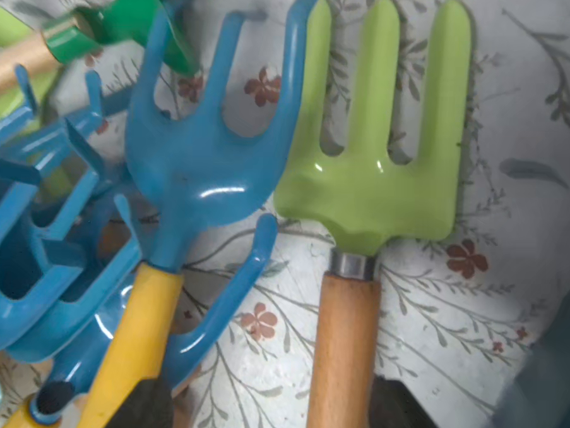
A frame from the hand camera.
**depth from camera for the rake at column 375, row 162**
16.7 cm

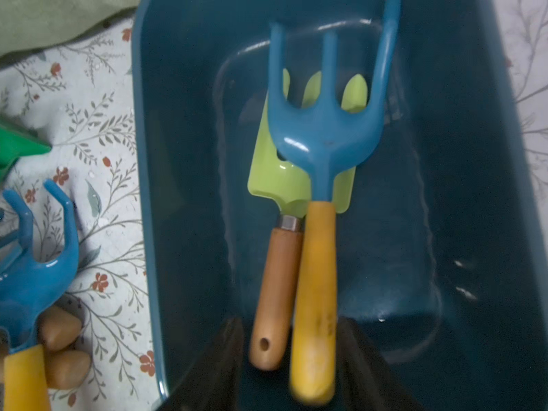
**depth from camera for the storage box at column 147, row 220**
11.6 cm

